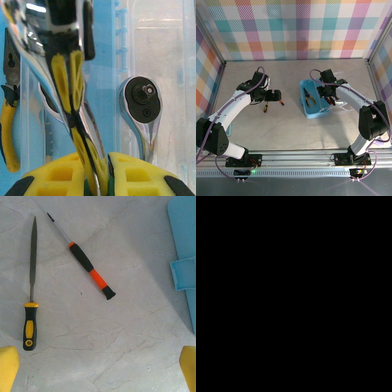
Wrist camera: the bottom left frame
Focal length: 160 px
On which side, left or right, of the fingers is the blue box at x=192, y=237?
right
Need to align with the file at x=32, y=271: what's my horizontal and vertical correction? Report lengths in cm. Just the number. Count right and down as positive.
[-8.8, -0.7]
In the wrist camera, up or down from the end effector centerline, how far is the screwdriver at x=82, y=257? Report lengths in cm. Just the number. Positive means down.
-2.2
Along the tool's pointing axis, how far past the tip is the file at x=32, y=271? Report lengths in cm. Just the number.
13.6
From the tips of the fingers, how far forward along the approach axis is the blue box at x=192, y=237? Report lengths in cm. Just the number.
16.9
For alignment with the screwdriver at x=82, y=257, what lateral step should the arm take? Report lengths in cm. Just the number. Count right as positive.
-2.2
